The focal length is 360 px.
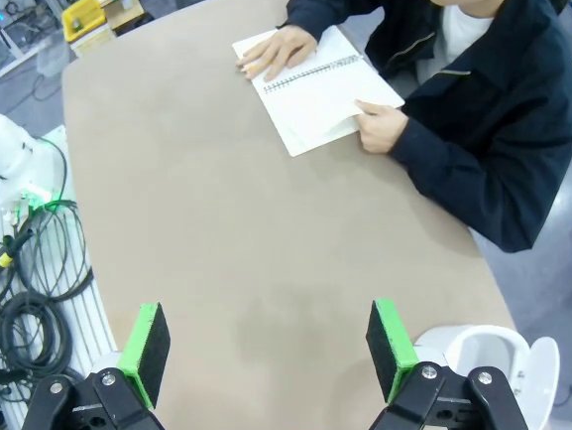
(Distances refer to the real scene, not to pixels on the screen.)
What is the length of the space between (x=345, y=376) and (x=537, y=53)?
1.785 feet

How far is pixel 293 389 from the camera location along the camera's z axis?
1.562 feet

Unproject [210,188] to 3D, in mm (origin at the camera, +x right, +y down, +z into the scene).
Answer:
(-121, -43, 569)

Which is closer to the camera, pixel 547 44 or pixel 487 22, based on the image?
pixel 547 44

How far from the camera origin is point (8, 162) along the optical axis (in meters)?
0.569

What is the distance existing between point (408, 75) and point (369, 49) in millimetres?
149

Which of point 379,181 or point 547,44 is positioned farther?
point 379,181

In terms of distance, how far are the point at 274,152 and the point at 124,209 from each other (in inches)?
10.57

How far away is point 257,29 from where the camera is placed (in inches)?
26.22

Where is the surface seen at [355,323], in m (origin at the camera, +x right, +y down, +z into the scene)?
(0.101, 0.157, 0.501)

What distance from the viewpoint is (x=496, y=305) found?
0.499 metres

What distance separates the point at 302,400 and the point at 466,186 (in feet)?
1.293

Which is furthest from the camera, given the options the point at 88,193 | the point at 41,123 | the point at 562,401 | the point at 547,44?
the point at 41,123

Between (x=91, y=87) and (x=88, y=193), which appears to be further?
(x=91, y=87)

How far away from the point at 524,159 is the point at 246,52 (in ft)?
1.661

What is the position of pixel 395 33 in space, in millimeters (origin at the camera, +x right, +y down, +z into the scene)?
(223, -380, 661)

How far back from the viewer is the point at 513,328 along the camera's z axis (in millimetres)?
488

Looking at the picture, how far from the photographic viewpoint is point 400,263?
0.524 metres

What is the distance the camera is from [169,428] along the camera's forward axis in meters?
0.462

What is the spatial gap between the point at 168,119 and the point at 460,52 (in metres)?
0.527

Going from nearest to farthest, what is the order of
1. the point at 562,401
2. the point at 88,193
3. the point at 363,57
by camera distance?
the point at 88,193, the point at 363,57, the point at 562,401

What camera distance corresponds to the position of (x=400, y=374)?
0.322 ft

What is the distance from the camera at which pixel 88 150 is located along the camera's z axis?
60.0cm
